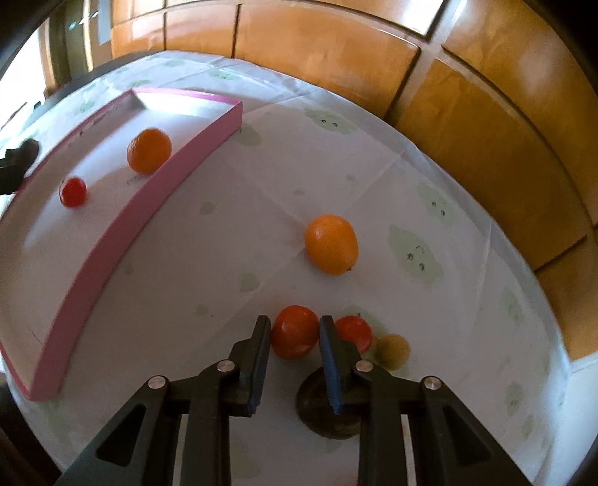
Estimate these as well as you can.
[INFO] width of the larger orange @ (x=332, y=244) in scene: 3.4 cm
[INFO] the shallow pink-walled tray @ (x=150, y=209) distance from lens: 13.5 cm
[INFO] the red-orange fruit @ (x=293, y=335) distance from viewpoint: 11.4 cm
